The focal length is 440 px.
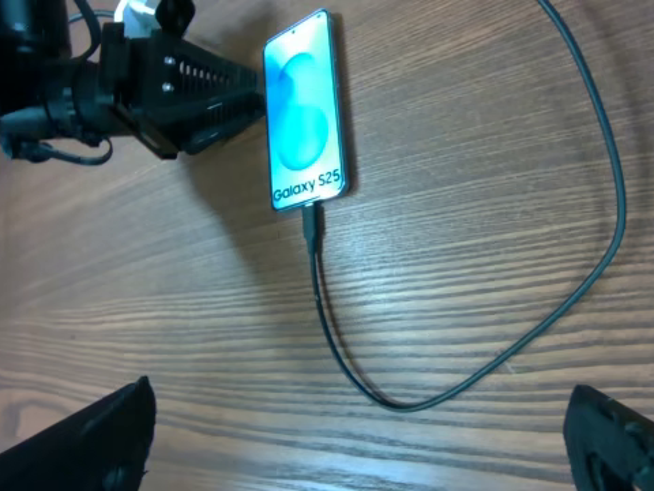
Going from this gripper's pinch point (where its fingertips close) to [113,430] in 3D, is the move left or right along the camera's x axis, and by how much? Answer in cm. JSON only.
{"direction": "left", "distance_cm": 4.5}

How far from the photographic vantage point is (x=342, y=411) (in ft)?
0.96

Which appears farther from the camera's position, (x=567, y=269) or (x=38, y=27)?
(x=38, y=27)

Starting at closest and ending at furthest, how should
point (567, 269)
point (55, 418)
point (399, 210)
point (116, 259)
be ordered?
point (567, 269) → point (399, 210) → point (116, 259) → point (55, 418)

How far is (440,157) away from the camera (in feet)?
0.89

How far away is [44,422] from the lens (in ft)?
1.77

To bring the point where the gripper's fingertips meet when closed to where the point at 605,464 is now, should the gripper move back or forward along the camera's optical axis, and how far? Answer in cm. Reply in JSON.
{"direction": "back", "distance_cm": 1.8}

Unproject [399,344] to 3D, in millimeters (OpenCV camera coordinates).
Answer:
(46, 62, 273)

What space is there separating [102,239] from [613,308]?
490 millimetres

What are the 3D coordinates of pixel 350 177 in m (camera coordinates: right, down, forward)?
(0.017, -0.047, 0.310)

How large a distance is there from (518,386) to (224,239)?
25.7 centimetres

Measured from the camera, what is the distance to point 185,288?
406mm

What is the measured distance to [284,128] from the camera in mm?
344

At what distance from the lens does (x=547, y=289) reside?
0.737ft

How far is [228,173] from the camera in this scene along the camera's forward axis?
0.39 meters

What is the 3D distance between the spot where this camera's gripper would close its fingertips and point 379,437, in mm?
202

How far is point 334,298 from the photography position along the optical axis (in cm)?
30.7

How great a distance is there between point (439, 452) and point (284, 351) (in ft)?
0.43

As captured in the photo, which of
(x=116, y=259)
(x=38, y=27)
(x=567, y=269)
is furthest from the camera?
(x=116, y=259)

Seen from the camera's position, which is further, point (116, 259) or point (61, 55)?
point (116, 259)

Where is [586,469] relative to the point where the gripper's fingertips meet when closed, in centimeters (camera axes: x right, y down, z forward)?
(4.4, 0.9, -1.2)

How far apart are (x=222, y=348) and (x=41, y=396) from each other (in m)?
0.33

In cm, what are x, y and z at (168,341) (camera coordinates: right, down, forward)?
(-14.4, 8.8, 41.4)

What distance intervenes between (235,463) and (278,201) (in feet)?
0.67

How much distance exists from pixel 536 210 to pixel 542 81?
2.89 inches

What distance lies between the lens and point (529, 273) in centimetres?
23.1

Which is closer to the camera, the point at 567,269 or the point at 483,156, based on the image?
the point at 567,269
